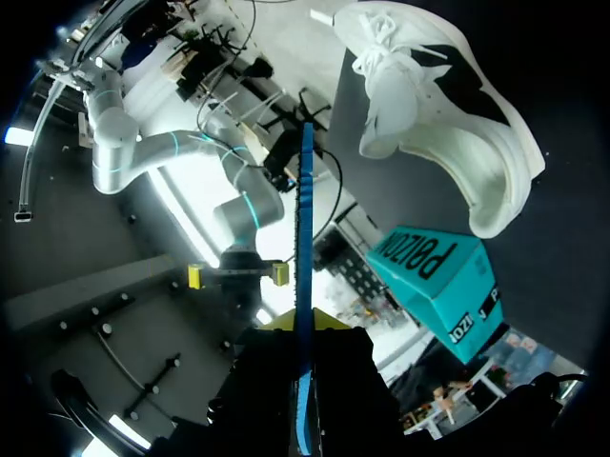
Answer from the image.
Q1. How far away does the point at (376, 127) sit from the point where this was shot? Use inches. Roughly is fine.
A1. Maybe 5 inches.

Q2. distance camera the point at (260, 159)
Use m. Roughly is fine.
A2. The depth is 3.08 meters.

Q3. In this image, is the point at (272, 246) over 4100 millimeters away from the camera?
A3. No.

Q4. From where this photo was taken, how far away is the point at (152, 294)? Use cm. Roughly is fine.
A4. Roughly 215 centimeters from the viewpoint.

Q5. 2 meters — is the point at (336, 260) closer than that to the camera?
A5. No.

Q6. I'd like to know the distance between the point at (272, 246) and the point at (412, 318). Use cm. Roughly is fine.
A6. It's about 276 centimeters.

